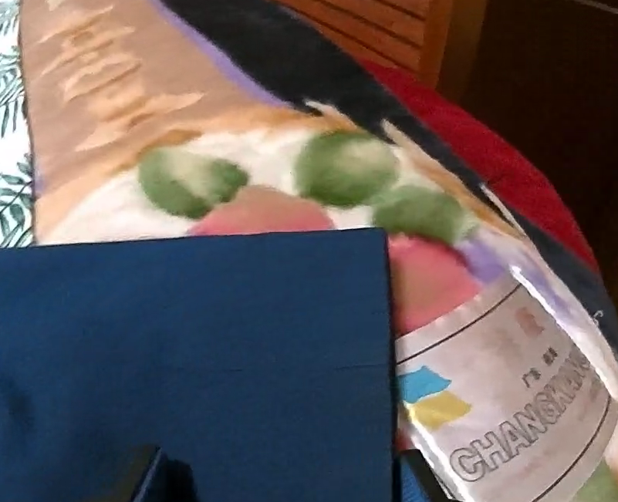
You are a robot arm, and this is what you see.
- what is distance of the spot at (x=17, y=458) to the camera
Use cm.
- around 11.6 cm
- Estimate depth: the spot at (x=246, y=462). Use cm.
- around 11.9 cm
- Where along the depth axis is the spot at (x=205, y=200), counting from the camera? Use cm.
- around 20.7 cm
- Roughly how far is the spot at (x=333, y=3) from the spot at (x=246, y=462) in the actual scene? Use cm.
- around 41.6 cm
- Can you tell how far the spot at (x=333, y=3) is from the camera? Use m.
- around 0.408 m
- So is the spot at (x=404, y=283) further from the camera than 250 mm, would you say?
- nope
